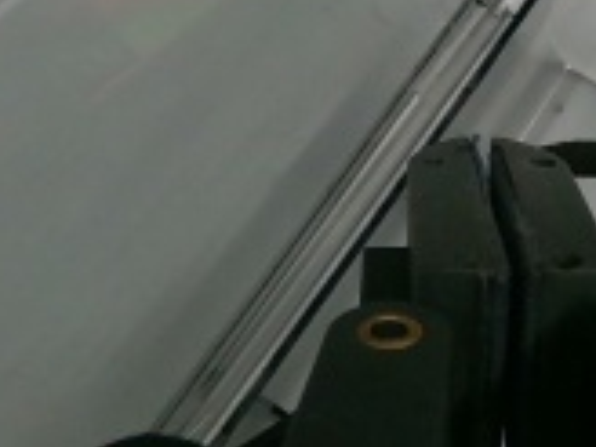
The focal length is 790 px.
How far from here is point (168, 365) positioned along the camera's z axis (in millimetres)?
180

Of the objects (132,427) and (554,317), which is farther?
(132,427)

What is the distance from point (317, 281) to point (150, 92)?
0.294 feet

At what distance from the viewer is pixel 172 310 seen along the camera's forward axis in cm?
18.4

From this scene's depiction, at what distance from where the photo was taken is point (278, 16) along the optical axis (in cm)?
21.2

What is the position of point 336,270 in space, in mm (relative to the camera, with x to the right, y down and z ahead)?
(7, 8, 139)

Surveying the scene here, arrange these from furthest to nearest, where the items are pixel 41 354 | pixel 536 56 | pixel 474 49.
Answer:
pixel 536 56
pixel 41 354
pixel 474 49

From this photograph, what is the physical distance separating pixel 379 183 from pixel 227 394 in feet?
0.15

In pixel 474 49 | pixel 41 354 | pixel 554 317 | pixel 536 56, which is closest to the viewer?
pixel 554 317

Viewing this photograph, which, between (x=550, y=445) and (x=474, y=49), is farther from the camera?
(x=474, y=49)

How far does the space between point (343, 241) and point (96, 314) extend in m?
0.07

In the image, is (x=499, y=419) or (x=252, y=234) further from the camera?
(x=252, y=234)

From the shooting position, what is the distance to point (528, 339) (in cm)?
7.8

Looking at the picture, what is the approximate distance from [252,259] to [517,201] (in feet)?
0.35

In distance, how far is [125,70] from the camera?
208 mm

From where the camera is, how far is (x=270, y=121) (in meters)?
0.20

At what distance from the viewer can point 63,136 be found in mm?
201

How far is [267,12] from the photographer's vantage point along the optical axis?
21.3cm

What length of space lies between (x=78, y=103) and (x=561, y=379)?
157 mm

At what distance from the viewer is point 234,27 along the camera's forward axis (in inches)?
8.33

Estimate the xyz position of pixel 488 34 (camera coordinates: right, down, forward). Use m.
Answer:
(0.040, -0.039, 0.159)

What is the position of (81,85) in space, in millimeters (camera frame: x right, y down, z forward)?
(-54, -35, 206)

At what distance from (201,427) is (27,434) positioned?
62mm
